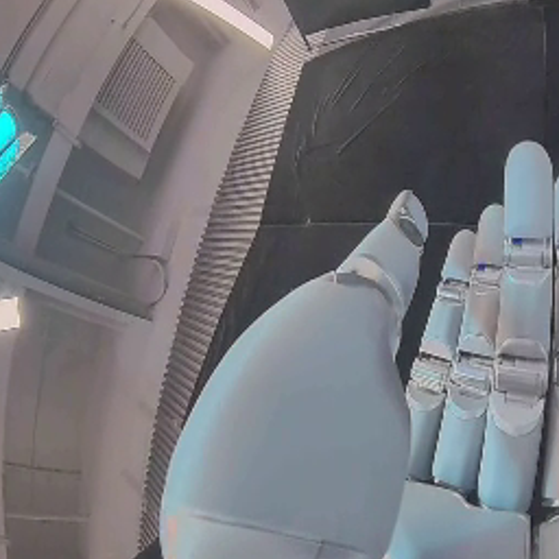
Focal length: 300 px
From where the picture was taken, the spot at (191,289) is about 155.1 cm away.
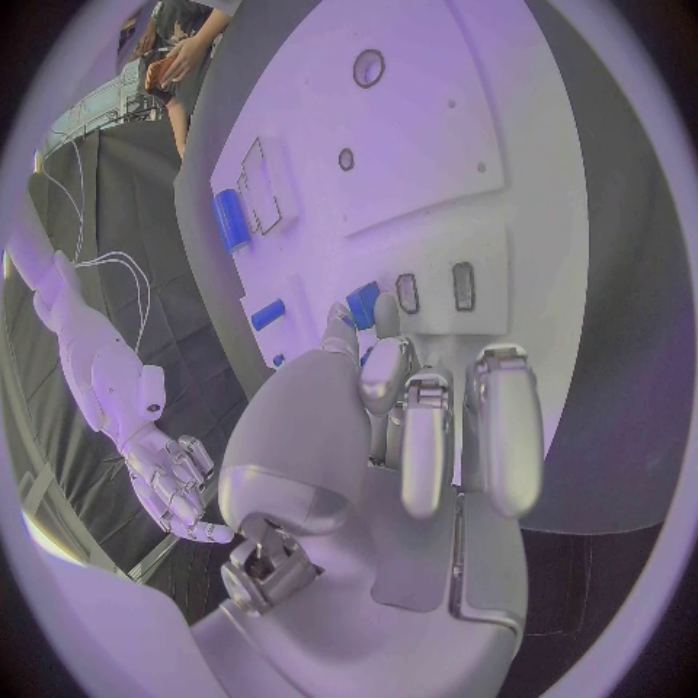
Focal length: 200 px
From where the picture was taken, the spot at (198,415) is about 87.8 cm away.
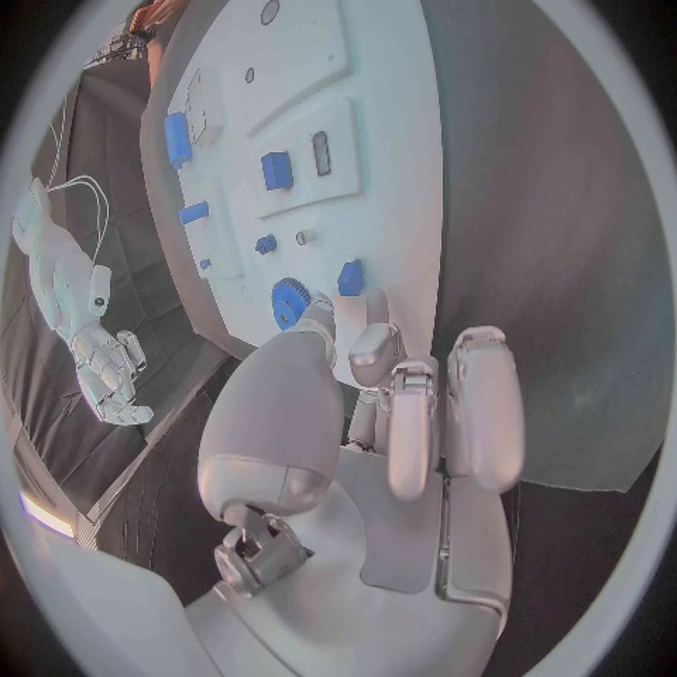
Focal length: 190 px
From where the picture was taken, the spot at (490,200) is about 7.9 cm away.
